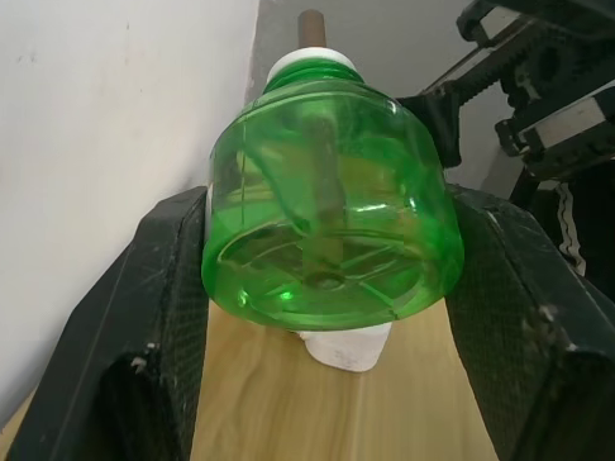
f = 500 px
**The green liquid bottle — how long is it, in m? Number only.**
0.055

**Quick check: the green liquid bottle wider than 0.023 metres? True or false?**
true

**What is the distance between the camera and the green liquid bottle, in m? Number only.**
0.070

